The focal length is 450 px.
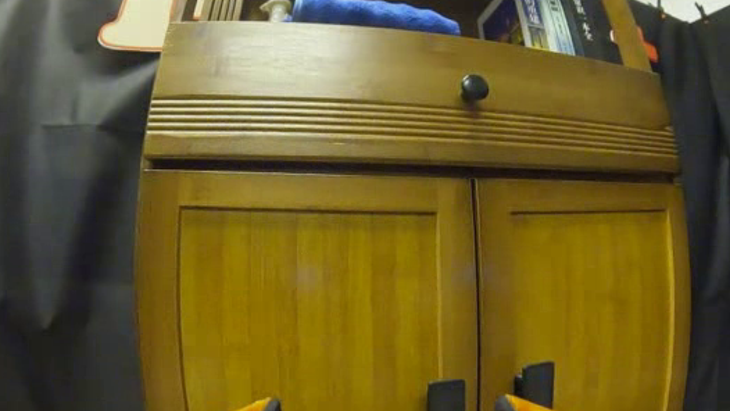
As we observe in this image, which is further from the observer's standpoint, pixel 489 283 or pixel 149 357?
pixel 489 283

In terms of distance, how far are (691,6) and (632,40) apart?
3.582 feet

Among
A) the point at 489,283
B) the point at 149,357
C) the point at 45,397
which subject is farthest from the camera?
the point at 45,397

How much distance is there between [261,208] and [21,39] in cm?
65.8

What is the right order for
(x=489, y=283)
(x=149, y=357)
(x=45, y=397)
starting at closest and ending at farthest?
(x=149, y=357) → (x=489, y=283) → (x=45, y=397)

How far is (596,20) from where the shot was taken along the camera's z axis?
55.7 centimetres

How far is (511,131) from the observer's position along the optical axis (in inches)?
14.86

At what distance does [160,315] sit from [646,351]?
0.459 m

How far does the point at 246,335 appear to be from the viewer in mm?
314

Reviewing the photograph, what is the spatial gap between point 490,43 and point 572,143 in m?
0.138

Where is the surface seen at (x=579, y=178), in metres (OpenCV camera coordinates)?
(0.208, -0.029, 0.395)

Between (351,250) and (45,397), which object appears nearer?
(351,250)

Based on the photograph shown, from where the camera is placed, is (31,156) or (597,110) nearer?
(597,110)

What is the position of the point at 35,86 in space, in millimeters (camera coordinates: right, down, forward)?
(-575, -228, 587)

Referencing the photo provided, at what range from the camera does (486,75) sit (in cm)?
38.7

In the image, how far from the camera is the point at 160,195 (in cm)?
31.4

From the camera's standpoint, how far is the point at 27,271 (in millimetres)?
541

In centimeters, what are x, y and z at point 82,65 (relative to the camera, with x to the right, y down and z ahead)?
(-50.6, -27.7, 63.8)

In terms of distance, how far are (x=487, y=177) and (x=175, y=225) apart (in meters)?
0.262

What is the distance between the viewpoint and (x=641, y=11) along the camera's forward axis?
995 millimetres

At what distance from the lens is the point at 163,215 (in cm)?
31.3

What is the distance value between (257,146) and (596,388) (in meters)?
0.399

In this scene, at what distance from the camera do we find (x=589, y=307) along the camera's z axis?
0.370 meters
